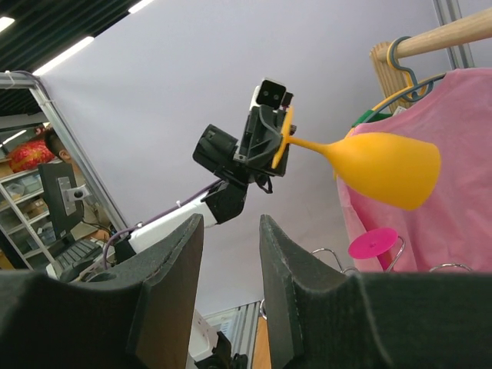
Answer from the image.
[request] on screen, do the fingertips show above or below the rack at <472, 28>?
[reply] Below.
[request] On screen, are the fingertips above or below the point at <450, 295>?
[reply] Above.
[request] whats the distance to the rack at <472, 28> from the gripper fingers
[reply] 0.351 m.
